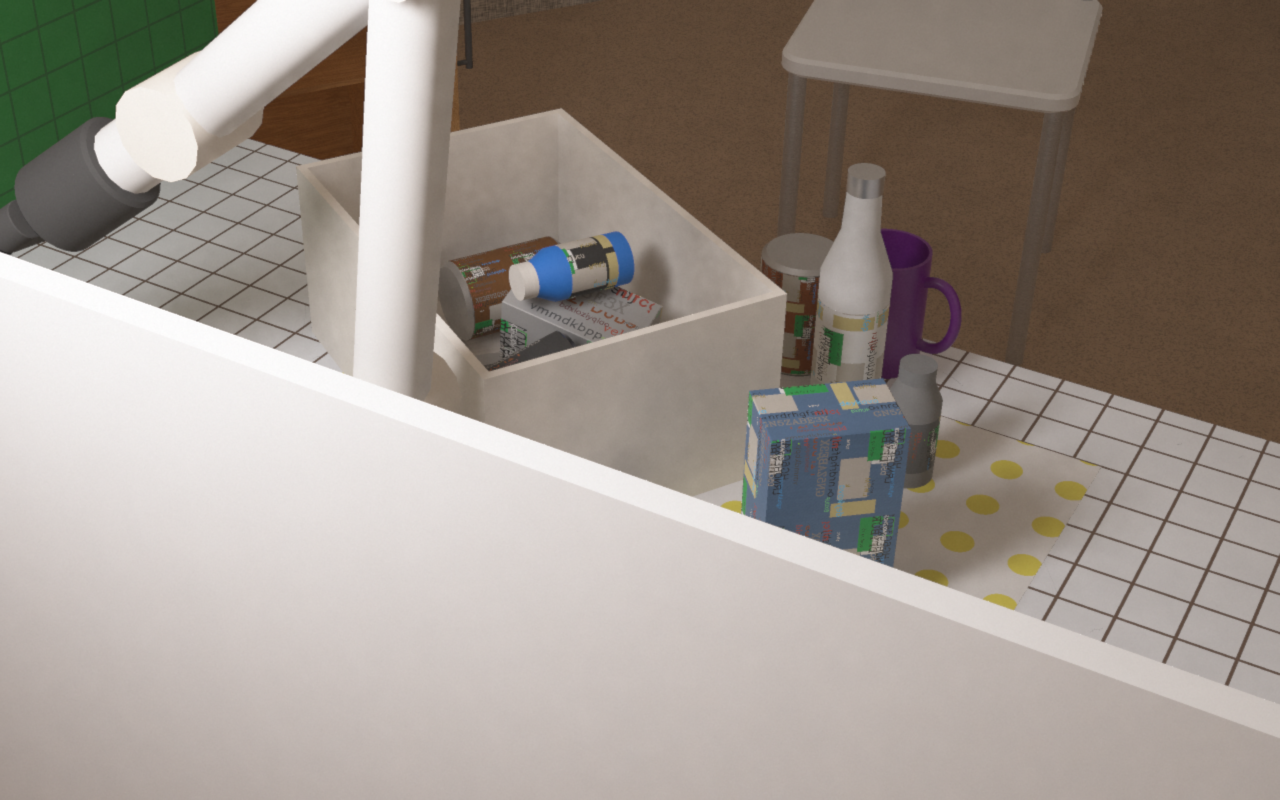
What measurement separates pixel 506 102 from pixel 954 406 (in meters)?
2.15

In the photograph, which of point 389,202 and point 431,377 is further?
point 431,377

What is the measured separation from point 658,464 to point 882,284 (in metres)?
0.24

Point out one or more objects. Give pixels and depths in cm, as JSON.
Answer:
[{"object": "bottle", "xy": [919, 415], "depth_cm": 141.6}]

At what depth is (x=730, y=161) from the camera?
3356mm

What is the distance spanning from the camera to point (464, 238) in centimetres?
166.1

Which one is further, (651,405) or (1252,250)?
(1252,250)

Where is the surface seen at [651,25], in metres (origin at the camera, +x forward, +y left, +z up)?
(3.899, -0.025, 0.823)

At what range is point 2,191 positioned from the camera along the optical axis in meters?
1.72

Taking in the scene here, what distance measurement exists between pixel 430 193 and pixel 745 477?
34.3cm

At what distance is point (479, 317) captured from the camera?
1.59 m

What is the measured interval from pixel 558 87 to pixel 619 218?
82.34 inches

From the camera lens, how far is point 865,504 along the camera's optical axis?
1.27 m

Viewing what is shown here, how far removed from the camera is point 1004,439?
151.8 centimetres

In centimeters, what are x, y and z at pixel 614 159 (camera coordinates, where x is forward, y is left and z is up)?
(156.6, 2.3, 21.2)

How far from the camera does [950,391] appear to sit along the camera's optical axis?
1.58 metres

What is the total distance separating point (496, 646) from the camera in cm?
94.6

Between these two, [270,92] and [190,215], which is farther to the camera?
[190,215]
